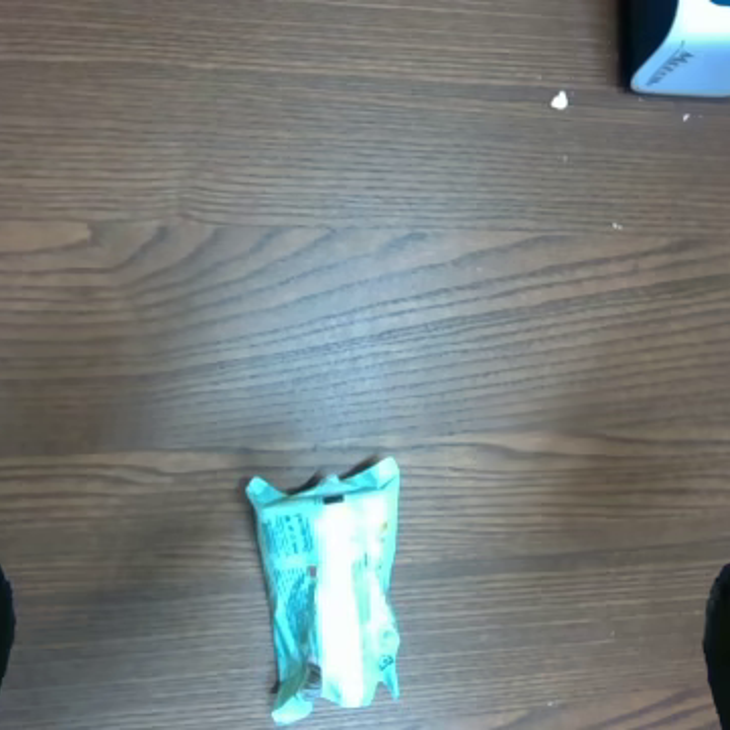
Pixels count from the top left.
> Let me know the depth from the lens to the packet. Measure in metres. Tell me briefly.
About 0.330m from the camera.
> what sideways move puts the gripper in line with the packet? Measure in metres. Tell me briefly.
From here, 0.011m to the left.
